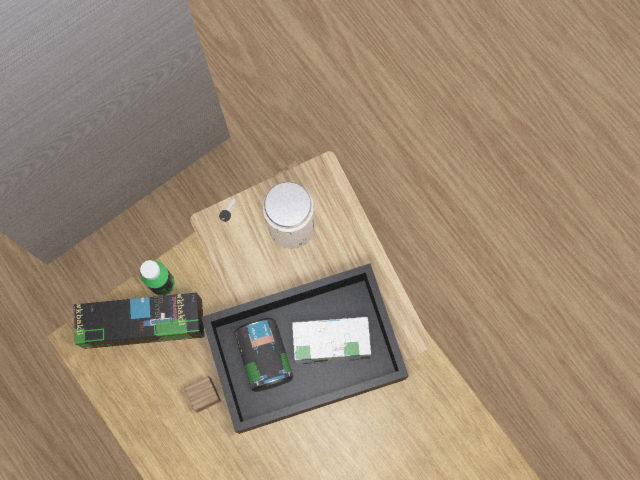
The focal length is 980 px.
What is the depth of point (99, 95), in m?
1.882
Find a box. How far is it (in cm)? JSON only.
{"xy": [331, 340], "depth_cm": 163.3}
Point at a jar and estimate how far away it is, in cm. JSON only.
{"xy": [289, 215], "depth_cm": 160.6}
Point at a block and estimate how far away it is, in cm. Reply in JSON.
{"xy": [202, 394], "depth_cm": 165.0}
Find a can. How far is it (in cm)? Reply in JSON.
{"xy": [263, 354], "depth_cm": 163.1}
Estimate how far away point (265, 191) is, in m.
1.776
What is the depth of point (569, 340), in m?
2.388
